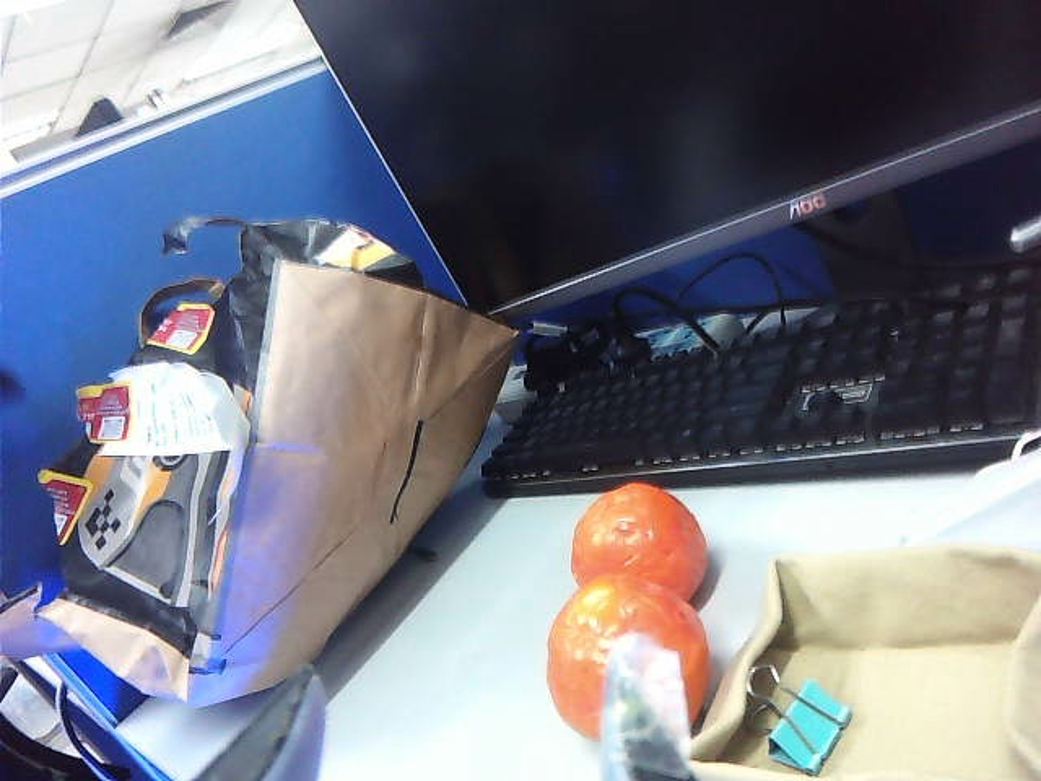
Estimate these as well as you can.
[request] Counting the fruit seen at <638, 529> and the teal binder clip, how many lie further left in the image than the teal binder clip: one or none?
[reply] One.
[request] Suppose the fruit seen at <638, 529> slid a tiny bit right within the picture. Would its on-screen distance from the teal binder clip grow?
[reply] No.
